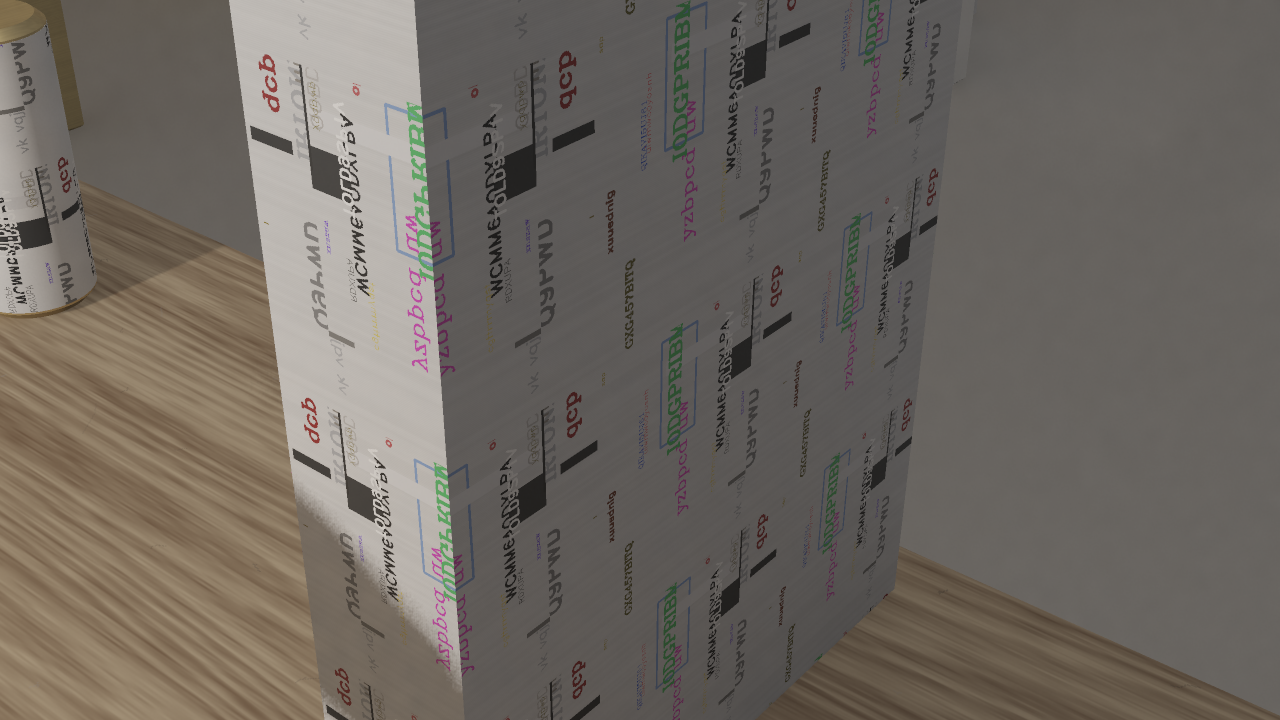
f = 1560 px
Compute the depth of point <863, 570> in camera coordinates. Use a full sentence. The photo places point <863, 570> at a depth of 519 millimeters.
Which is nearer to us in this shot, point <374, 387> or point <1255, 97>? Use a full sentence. Comparing point <374, 387> and point <1255, 97>, the smaller distance from the camera belongs to point <374, 387>.
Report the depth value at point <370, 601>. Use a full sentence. Point <370, 601> is at a depth of 369 millimeters.
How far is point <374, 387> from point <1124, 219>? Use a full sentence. Point <374, 387> and point <1124, 219> sit about 2140 millimeters from each other.
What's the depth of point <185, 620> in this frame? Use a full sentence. The z-distance from the camera to point <185, 620> is 531 millimeters.
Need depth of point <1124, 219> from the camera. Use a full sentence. From the lens, point <1124, 219> is about 2314 millimeters away.
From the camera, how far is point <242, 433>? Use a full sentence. From where the picture was taken, point <242, 433> is about 629 millimeters away.
